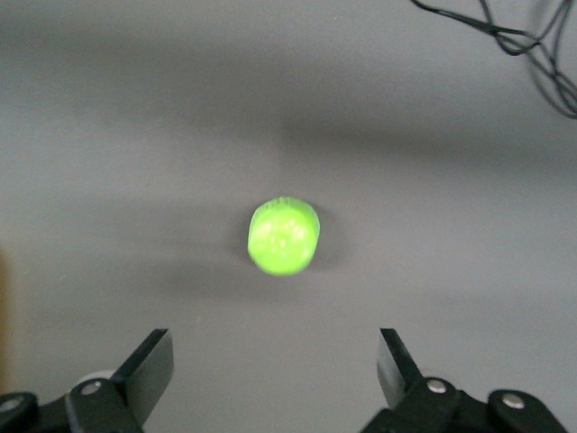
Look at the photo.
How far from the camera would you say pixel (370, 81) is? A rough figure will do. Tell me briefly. The z-distance from the camera to pixel (370, 81) is 35 cm.
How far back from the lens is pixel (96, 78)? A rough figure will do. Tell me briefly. The camera sees pixel (96, 78) at a depth of 36 cm.
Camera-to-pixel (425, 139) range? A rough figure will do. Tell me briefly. The estimated depth of pixel (425, 139) from the camera is 36 cm.
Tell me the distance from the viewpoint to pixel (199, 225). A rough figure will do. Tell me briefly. Pixel (199, 225) sits 38 cm from the camera.
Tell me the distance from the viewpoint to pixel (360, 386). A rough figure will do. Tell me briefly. The estimated depth of pixel (360, 386) from the camera is 41 cm.
